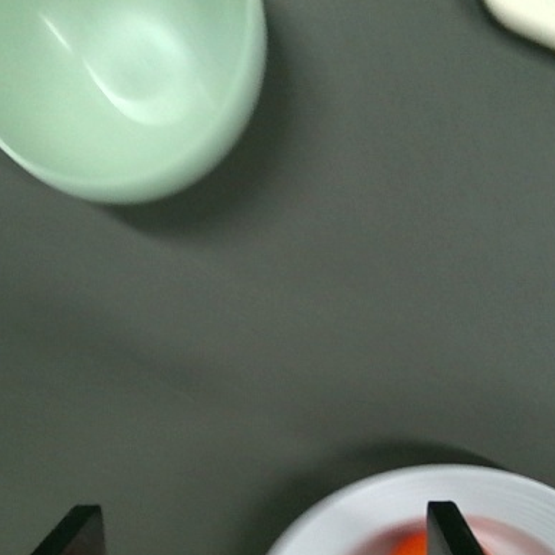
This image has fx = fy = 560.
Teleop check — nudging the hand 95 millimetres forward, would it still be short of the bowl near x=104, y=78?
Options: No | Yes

Yes

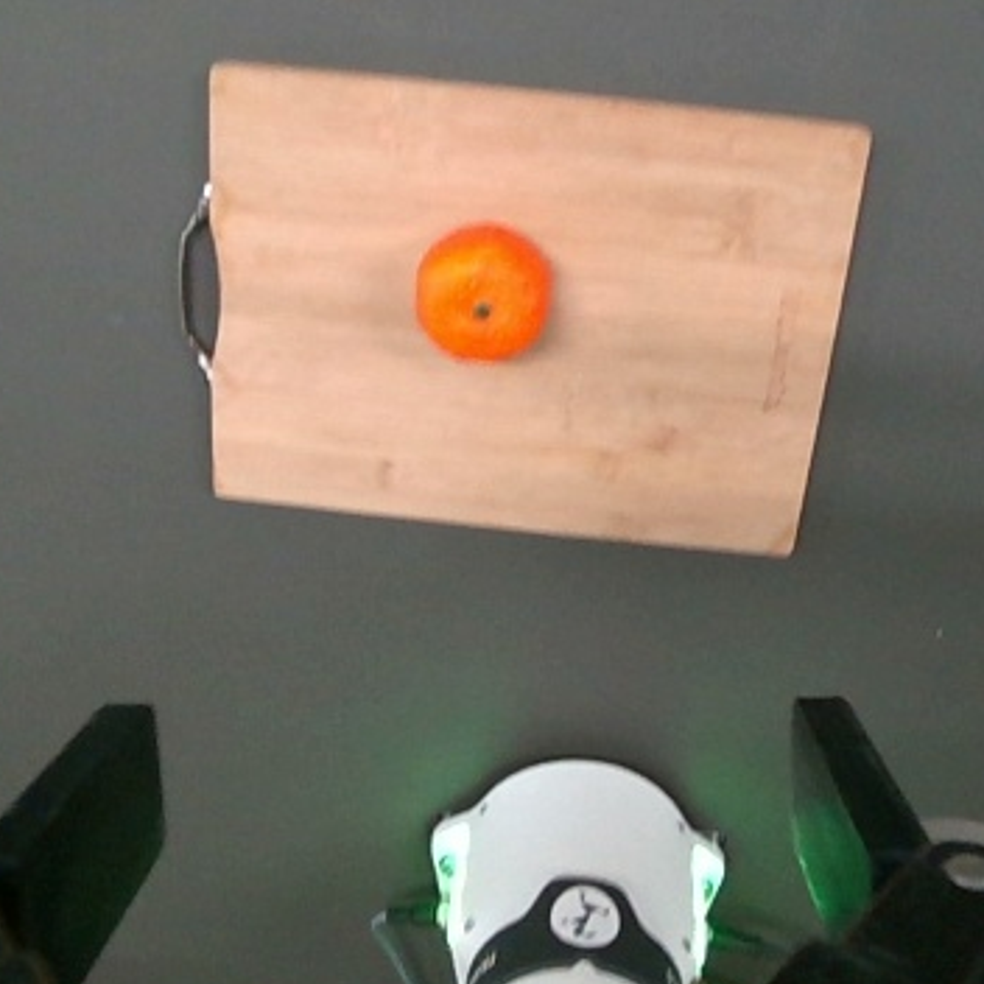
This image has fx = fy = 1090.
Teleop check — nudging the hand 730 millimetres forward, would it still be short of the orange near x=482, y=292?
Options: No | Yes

No

